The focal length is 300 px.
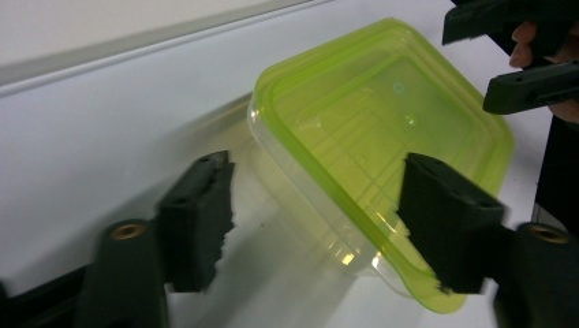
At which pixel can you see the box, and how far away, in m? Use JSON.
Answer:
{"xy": [381, 129], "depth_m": 0.203}

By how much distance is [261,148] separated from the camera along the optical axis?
16.2 cm

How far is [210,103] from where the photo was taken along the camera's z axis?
16.2 cm

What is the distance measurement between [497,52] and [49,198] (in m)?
0.492

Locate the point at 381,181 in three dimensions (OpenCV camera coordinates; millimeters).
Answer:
(57, 10, 183)

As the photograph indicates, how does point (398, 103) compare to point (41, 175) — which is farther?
point (398, 103)

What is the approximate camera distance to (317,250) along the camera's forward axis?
0.481ft

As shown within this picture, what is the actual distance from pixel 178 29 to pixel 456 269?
0.171m

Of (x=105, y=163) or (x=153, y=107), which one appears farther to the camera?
(x=153, y=107)

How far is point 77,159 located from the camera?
0.121 meters

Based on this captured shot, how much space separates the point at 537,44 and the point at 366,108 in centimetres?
12.8

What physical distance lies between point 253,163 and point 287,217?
33 mm

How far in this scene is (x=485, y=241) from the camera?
0.069 m

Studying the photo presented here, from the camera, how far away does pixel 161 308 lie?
0.050 metres

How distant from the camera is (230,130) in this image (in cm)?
15.9

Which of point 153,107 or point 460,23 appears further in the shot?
point 460,23

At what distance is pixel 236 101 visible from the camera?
171 millimetres

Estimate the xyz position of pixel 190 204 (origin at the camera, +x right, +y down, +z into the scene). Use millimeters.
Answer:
(-23, 9, 70)
